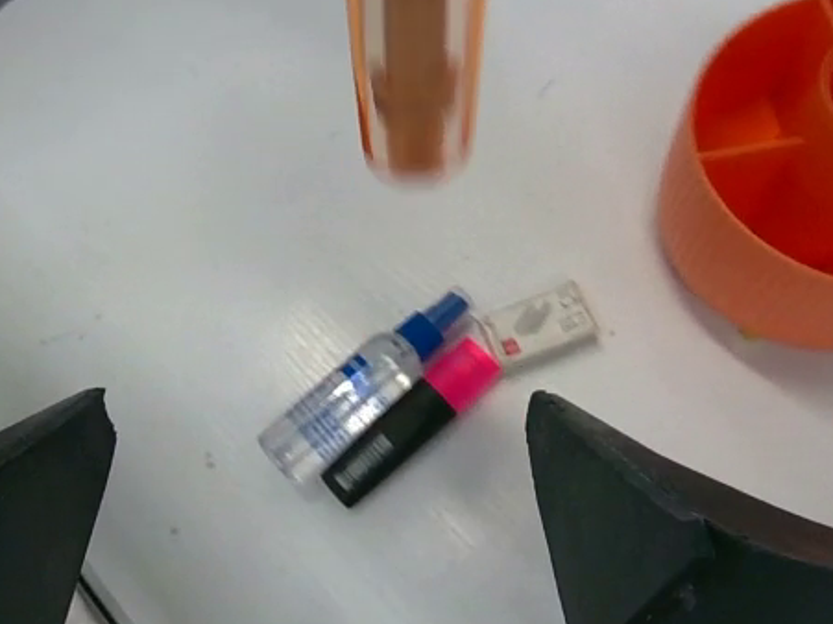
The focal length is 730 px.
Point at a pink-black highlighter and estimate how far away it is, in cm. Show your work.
Pixel: (466, 370)
Opposite edges: (337, 498), (486, 352)
Size in pixels = √((486 - 337)² + (498 - 352)²) = 209 px
Actual size ≈ 10.5 cm
Distance from the camera = focal length · actual size / size in pixels = 730 · 10.5 / 209 = 36.7 cm
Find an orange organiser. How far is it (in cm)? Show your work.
Pixel: (785, 213)
Opposite edges: (788, 2), (788, 342)
Size in pixels = 342 - 2 = 340 px
Actual size ≈ 15.2 cm
Distance from the camera = focal length · actual size / size in pixels = 730 · 15.2 / 340 = 32.6 cm
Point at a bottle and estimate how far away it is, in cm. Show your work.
Pixel: (351, 397)
Opposite edges: (277, 466), (459, 292)
Size in pixels = √((459 - 277)² + (466 - 292)²) = 252 px
Actual size ≈ 12.8 cm
Distance from the camera = focal length · actual size / size in pixels = 730 · 12.8 / 252 = 37.1 cm
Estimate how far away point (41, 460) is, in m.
0.115
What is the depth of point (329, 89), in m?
0.466
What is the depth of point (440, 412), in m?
0.364
